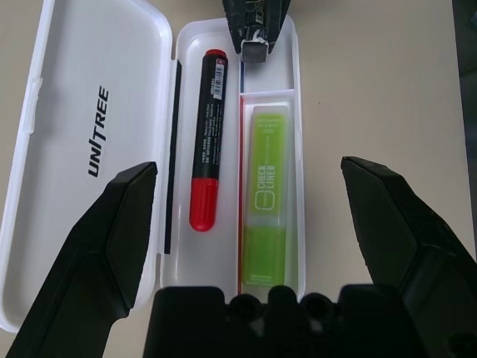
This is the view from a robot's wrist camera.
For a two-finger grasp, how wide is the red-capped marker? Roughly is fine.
16mm

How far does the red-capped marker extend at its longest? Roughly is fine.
126mm

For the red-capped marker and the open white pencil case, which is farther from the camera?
the red-capped marker

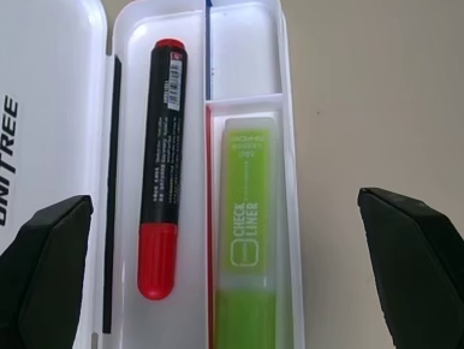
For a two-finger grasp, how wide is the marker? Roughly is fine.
17mm

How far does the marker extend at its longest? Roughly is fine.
126mm

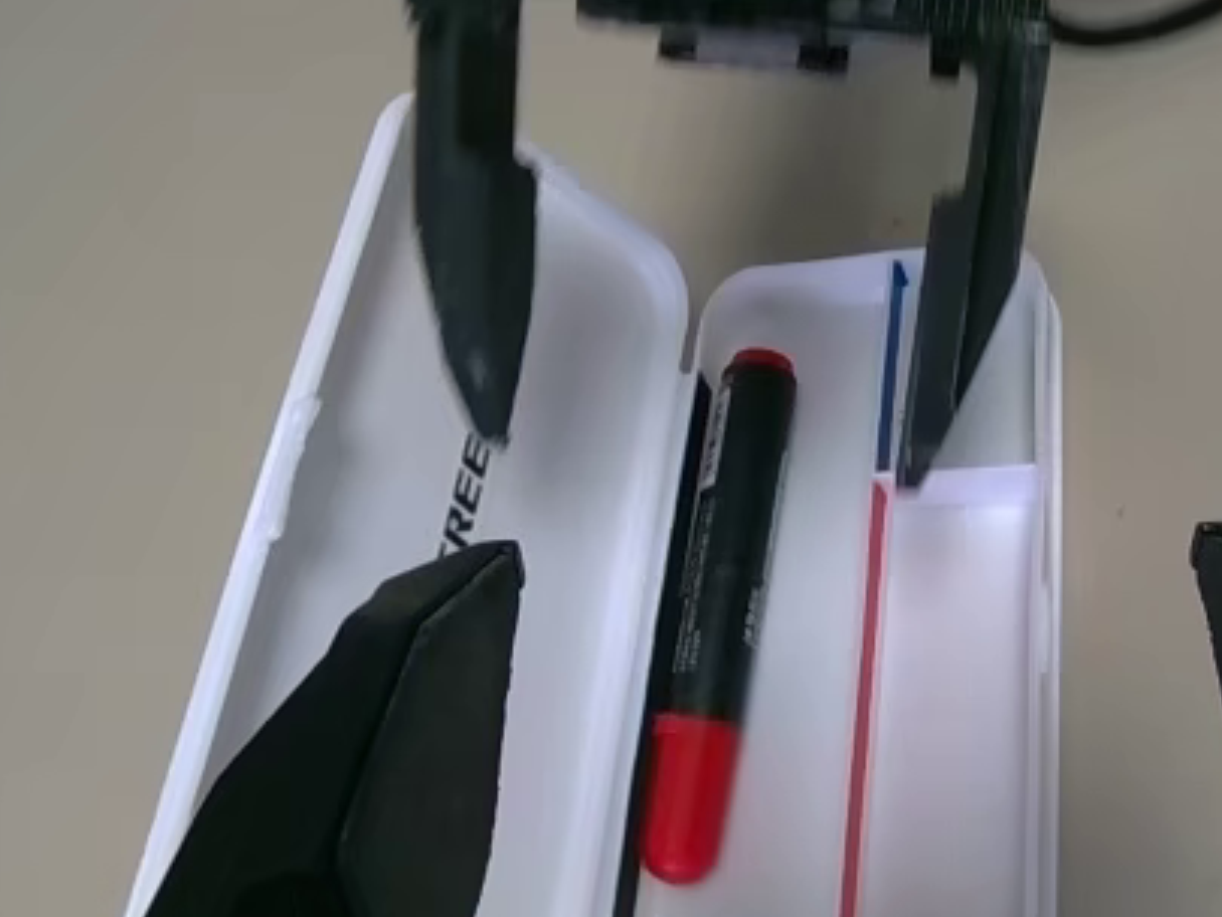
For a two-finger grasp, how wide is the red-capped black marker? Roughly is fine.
17mm

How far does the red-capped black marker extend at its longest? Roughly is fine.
124mm

